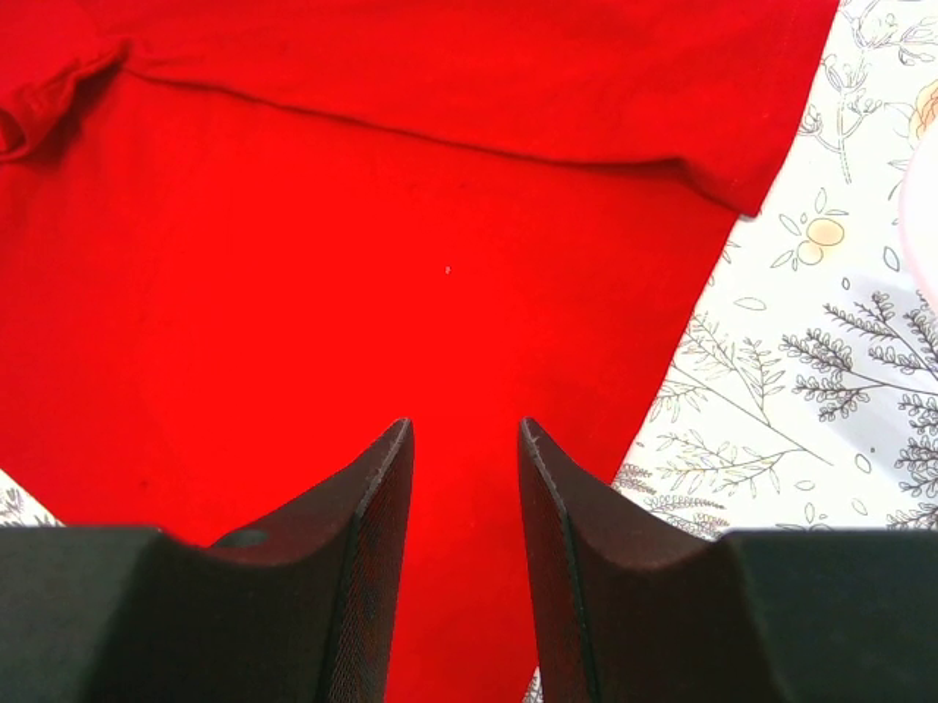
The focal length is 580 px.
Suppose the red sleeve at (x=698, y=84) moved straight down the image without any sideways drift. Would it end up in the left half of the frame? no
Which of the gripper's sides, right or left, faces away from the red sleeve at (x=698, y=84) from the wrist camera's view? left
